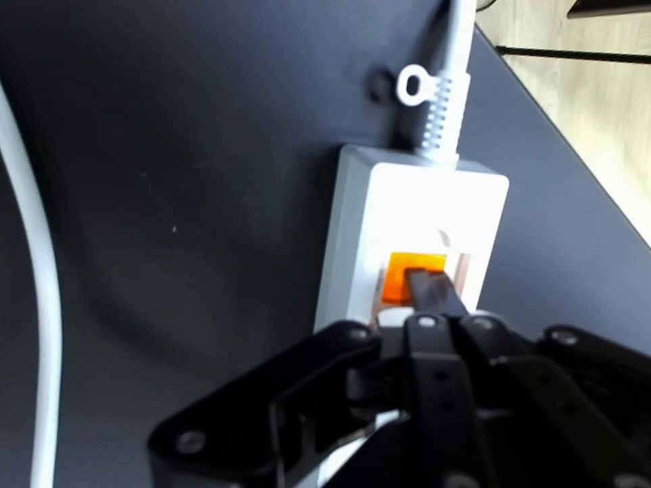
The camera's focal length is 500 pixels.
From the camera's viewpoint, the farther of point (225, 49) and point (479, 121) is point (479, 121).
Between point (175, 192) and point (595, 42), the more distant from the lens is point (595, 42).
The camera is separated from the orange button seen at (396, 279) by 0.166 m.
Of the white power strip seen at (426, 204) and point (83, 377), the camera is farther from point (83, 377).
